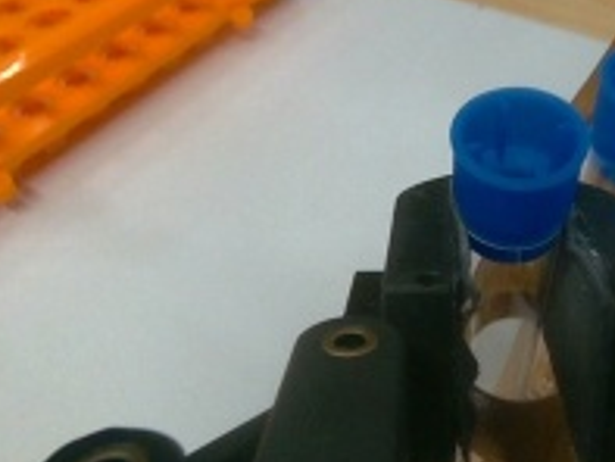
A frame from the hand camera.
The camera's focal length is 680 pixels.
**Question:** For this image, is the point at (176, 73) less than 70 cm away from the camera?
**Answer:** Yes.

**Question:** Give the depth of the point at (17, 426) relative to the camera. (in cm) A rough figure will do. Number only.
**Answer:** 22

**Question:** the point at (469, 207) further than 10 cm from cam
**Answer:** No.

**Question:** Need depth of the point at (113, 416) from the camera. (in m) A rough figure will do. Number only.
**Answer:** 0.22

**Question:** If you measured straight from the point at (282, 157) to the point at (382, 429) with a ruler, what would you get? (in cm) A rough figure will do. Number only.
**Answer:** 23

